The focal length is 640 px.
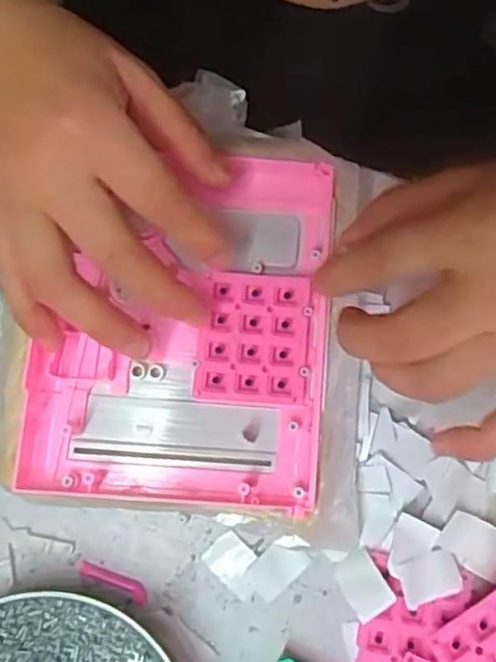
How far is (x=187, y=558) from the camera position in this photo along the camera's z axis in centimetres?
32.7

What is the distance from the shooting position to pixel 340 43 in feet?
1.428

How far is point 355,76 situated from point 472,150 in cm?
9.7

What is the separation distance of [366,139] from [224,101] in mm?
153

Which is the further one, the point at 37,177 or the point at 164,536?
the point at 164,536

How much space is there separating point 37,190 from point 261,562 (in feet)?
0.669

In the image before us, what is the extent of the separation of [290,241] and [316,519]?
13.1 cm

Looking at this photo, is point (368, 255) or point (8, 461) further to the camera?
point (8, 461)

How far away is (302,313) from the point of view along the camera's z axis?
0.303m

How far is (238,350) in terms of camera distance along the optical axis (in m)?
0.303

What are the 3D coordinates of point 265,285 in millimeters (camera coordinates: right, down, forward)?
(9, -22, 306)

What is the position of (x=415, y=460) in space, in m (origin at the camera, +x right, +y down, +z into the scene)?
(0.085, 0.064, 0.321)

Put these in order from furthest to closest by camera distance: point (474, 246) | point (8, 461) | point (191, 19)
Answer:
point (191, 19) > point (8, 461) > point (474, 246)

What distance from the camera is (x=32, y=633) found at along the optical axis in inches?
12.36

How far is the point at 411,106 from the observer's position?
0.433 m

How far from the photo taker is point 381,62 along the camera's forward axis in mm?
432

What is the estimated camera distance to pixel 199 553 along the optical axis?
32.7cm

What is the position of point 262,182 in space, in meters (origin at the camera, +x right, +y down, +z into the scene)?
(0.008, -0.074, 0.316)

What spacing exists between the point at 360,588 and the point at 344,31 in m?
0.351

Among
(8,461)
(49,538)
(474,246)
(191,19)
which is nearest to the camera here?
(474,246)

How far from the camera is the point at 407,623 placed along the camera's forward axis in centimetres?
30.7

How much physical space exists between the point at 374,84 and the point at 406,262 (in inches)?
9.79
